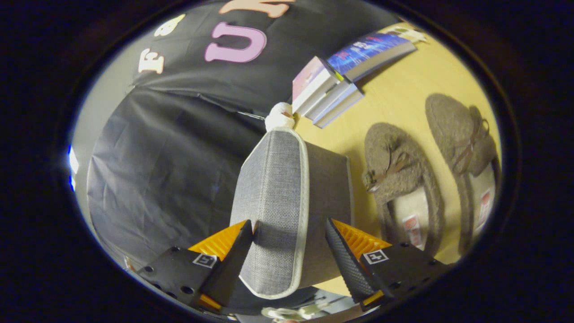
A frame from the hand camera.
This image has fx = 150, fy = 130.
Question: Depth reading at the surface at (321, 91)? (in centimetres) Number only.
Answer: 29.9

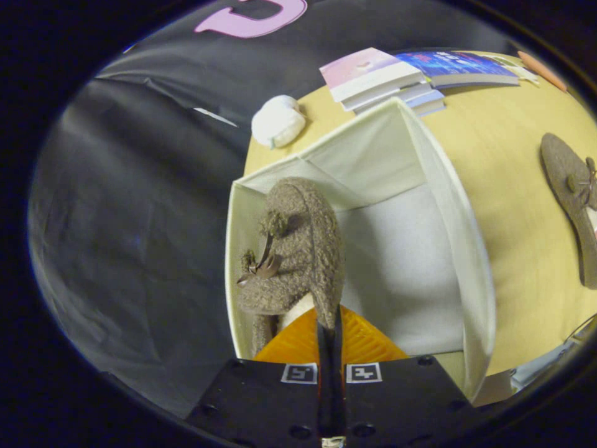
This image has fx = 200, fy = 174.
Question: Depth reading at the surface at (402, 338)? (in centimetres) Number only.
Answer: 18.7

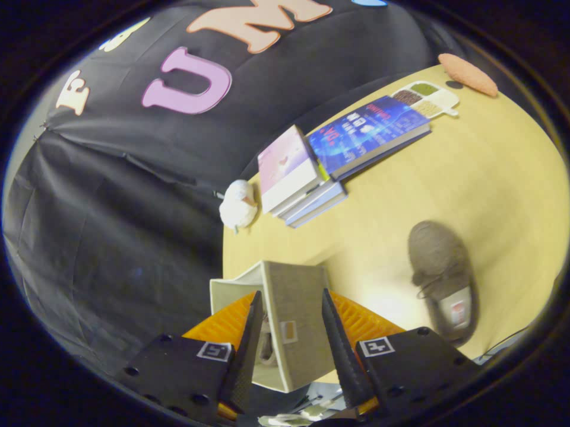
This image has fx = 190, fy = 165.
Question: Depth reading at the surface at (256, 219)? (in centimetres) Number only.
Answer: 63.8

